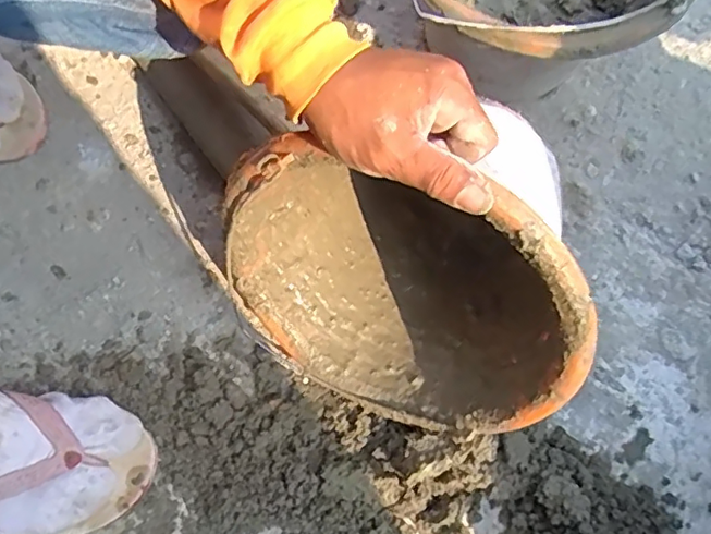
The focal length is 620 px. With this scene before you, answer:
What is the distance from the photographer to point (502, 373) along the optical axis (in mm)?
461

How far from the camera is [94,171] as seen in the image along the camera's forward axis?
59.5cm

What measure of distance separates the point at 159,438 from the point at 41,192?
263 millimetres

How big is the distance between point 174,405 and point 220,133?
0.827 feet

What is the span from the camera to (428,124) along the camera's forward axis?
31.4 centimetres

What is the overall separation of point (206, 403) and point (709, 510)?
16.59 inches

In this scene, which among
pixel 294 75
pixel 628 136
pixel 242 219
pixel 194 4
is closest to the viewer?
pixel 294 75

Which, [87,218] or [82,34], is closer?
[82,34]

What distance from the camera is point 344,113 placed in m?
0.308

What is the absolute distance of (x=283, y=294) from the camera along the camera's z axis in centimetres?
50.4

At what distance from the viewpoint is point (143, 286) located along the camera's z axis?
555 mm

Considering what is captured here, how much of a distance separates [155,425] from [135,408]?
22 millimetres

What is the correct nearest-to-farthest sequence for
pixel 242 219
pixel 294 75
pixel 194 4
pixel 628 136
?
pixel 294 75 < pixel 194 4 < pixel 242 219 < pixel 628 136

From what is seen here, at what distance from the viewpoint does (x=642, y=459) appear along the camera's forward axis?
519mm

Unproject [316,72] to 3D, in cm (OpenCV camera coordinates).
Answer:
(-2.0, -9.7, 30.9)

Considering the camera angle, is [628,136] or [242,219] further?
[628,136]

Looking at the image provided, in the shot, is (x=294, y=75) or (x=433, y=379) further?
(x=433, y=379)

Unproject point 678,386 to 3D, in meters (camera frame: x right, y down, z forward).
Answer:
(0.282, 0.104, 0.541)

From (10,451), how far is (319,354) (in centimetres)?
23.7

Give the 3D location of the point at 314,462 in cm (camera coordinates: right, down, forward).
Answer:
(-3.2, 15.3, 48.4)

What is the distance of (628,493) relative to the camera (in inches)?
19.62

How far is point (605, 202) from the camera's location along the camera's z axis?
601mm

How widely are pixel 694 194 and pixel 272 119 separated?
16.19 inches
